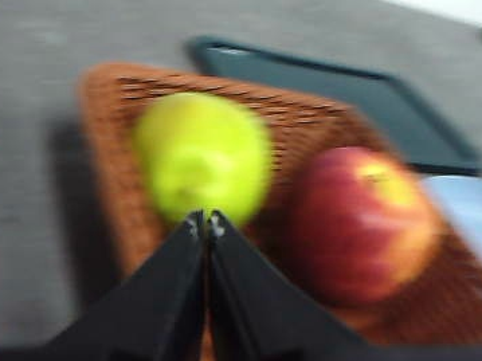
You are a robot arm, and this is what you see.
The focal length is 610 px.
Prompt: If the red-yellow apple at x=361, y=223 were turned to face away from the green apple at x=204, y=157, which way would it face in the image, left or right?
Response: Right.

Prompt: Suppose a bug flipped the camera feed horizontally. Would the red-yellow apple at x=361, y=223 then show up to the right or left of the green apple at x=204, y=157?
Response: Left.

